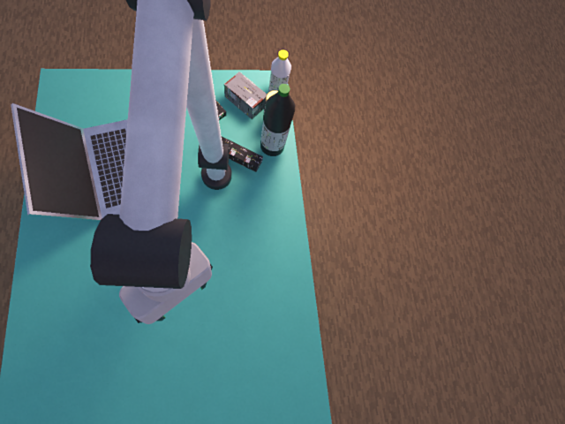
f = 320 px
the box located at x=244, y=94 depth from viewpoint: 1132mm
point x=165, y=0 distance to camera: 331mm
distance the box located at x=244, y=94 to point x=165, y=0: 823mm
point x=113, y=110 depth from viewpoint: 1125mm
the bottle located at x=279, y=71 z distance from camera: 1106mm
